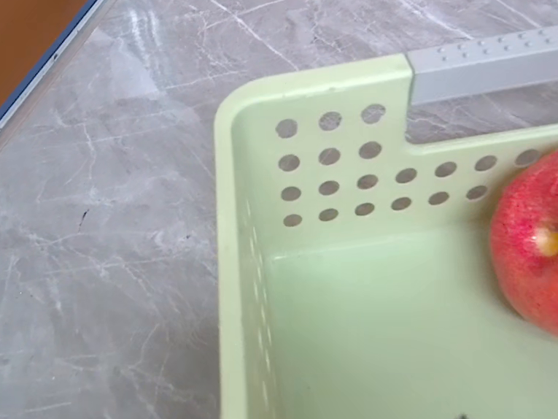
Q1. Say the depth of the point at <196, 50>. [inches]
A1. 12.5 in

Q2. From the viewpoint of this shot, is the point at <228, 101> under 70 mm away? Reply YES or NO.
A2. NO

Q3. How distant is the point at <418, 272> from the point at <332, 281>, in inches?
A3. 1.4 in

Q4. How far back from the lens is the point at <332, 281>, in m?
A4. 0.211 m

